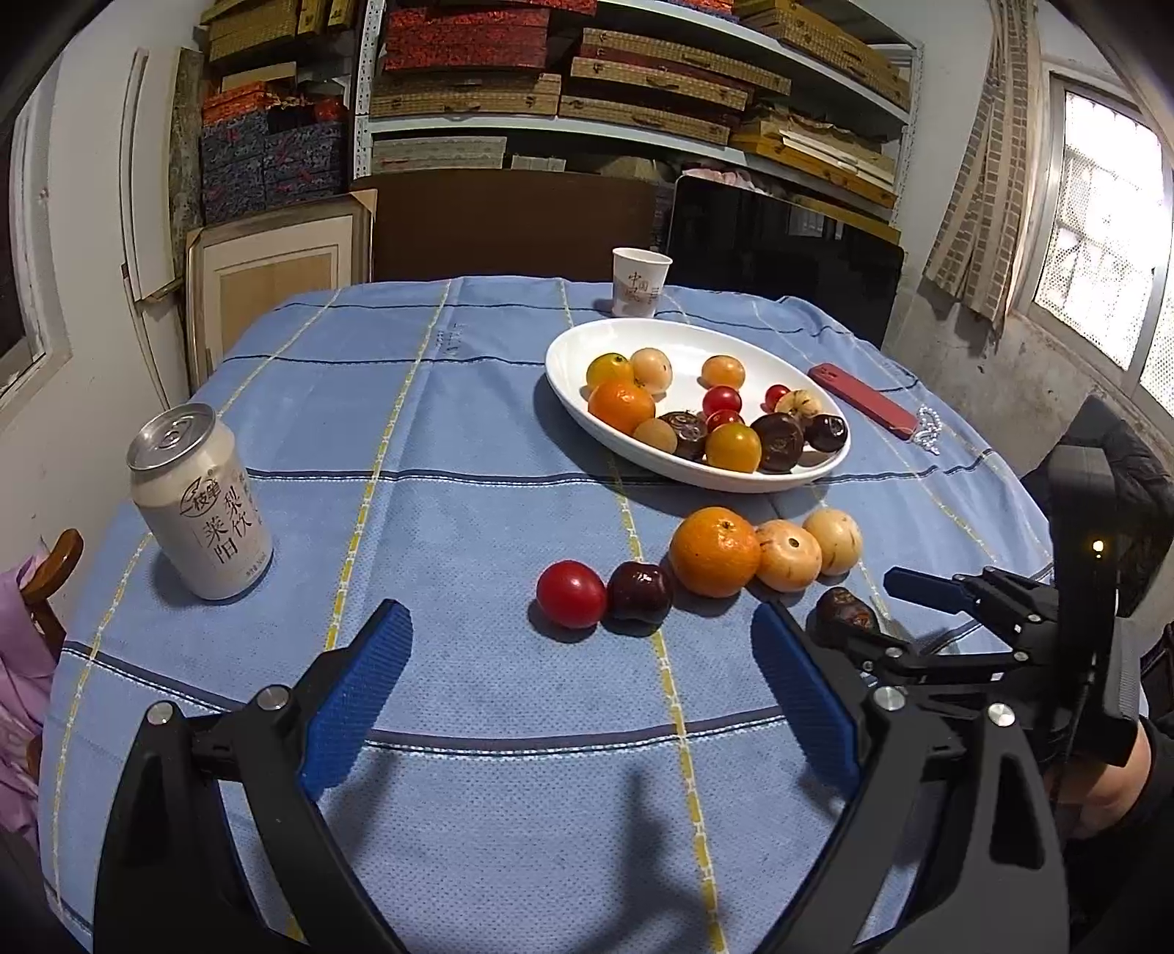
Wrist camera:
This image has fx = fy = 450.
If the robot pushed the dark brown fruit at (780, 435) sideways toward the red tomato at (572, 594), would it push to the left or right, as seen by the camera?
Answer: Left.
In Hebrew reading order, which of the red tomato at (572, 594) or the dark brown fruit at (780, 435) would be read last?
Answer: The red tomato.
